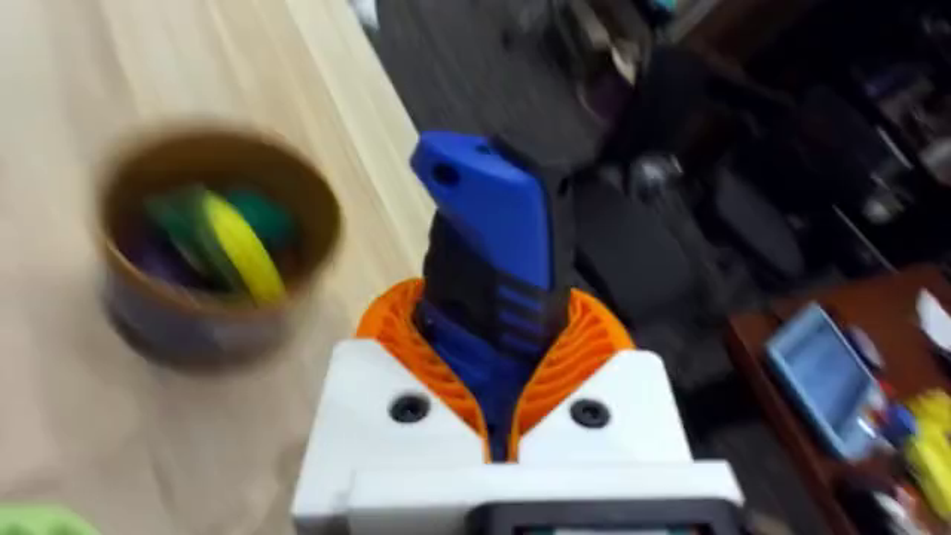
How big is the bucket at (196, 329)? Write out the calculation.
Real size ~ 15.9 cm
Edge pixels: (218, 130), (218, 366)
Size in pixels = 366 - 130 = 236 px
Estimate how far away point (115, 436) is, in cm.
31.8
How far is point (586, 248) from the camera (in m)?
1.342
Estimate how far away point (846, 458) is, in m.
0.899
